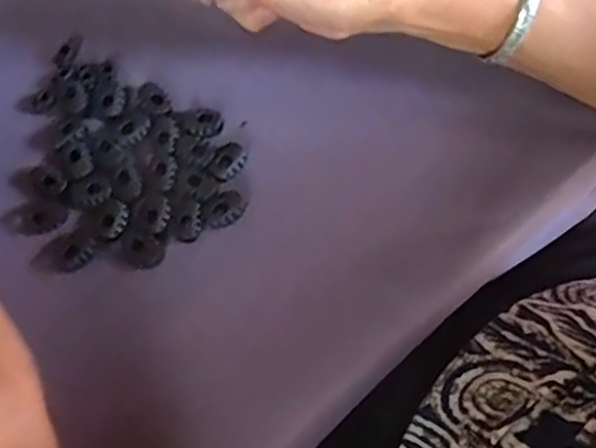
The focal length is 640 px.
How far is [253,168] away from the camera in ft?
1.137

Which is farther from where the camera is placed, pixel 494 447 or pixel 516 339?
pixel 516 339

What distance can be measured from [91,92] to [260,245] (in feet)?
0.435

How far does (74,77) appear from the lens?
1.204ft

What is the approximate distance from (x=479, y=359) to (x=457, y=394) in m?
0.021

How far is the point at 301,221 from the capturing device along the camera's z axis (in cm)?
34.5

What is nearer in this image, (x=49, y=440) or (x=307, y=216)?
(x=49, y=440)

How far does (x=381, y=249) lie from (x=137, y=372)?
142mm

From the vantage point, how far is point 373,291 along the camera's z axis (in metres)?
0.338

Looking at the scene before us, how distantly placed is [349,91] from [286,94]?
0.035 meters

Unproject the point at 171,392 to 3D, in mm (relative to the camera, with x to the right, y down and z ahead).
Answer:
(-63, 83, 315)

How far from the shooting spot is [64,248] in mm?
334

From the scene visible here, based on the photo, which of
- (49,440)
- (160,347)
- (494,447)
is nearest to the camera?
(49,440)

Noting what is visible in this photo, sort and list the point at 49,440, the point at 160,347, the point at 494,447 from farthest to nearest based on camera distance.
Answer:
the point at 160,347 > the point at 494,447 > the point at 49,440

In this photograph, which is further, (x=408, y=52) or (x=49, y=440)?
(x=408, y=52)

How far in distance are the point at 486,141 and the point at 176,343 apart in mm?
198

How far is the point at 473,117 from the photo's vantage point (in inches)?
13.73

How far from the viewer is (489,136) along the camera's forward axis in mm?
349

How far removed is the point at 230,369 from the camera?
0.325 m

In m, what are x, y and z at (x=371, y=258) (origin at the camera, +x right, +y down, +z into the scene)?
(0.040, 0.019, 0.343)

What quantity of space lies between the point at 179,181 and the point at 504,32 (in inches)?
7.14

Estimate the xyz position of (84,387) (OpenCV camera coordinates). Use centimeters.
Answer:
(-10.3, 7.9, 30.6)

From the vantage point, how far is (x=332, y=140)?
13.71 inches
